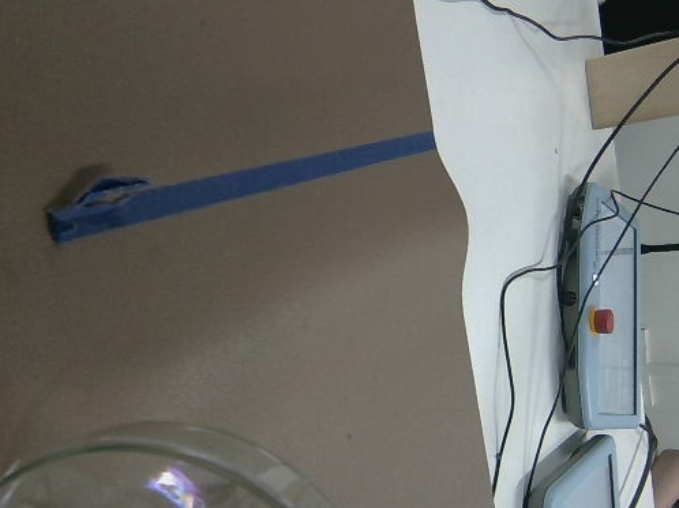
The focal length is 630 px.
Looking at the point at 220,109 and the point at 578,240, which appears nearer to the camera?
the point at 220,109

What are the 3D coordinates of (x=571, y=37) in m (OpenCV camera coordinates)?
(0.295, -0.275, 0.820)

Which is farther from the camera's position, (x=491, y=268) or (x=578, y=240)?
(x=578, y=240)

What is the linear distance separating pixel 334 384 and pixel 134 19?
0.531 feet

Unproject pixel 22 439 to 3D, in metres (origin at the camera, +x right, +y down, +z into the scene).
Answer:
(-0.088, 0.052, 0.172)

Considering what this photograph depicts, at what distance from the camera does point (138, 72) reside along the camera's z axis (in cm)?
20.7

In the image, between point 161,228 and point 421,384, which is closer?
point 161,228

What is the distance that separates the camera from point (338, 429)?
273 mm

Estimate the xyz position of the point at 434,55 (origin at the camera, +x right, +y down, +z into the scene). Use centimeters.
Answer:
(8.3, -17.4, 56.4)

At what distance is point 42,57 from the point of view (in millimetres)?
183

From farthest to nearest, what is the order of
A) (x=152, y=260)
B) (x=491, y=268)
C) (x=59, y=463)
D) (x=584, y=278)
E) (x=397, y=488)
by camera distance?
(x=584, y=278) → (x=491, y=268) → (x=397, y=488) → (x=152, y=260) → (x=59, y=463)

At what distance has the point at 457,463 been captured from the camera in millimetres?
346

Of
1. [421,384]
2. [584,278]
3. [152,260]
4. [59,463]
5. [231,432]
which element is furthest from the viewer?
[584,278]

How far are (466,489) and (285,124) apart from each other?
8.93 inches

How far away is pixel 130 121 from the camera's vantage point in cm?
20.4

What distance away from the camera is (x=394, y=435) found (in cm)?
30.3

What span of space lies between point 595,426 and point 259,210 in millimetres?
626

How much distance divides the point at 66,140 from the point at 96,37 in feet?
0.116

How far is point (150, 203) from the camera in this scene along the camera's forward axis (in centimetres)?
20.7

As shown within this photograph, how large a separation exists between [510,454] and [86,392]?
53.4 centimetres

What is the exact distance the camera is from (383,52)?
0.312m

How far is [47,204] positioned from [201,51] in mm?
82

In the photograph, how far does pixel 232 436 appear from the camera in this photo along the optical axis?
0.226 meters
